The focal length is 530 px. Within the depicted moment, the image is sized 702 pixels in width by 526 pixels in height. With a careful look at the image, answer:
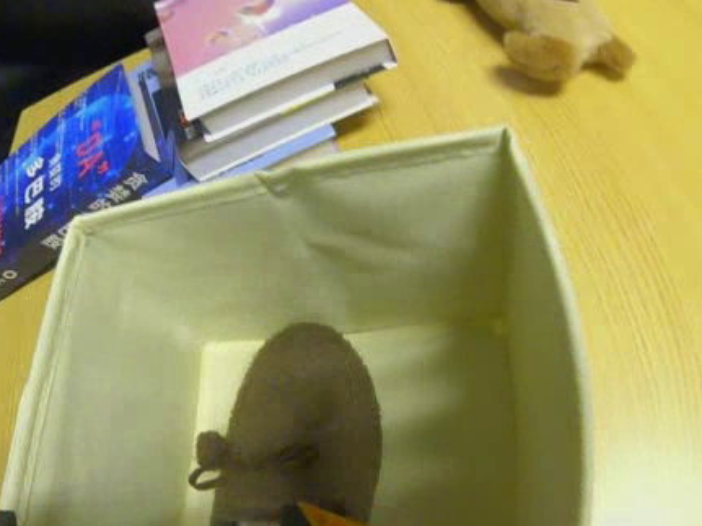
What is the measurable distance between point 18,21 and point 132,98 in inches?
12.23

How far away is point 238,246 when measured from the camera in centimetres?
25.6

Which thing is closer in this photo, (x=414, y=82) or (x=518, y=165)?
(x=518, y=165)

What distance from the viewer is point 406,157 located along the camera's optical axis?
0.209m

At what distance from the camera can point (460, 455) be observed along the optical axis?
0.944ft

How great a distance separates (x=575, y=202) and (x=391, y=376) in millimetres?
191

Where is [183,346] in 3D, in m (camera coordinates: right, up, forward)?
(-0.105, -0.061, 0.323)

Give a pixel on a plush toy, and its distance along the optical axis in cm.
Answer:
[536, 2], 37.8 cm

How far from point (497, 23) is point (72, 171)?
17.76 inches

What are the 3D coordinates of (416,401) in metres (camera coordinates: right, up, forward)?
(0.043, -0.092, 0.312)

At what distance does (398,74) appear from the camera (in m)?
0.474

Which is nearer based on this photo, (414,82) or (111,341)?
(111,341)

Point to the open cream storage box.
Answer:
[546,350]

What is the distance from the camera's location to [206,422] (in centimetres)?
32.6

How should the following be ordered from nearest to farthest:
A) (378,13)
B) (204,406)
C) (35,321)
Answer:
1. (204,406)
2. (35,321)
3. (378,13)

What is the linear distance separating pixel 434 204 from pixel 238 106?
7.88 inches

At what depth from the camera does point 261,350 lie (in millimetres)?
331

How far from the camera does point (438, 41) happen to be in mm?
484

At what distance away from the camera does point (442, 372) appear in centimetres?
31.8
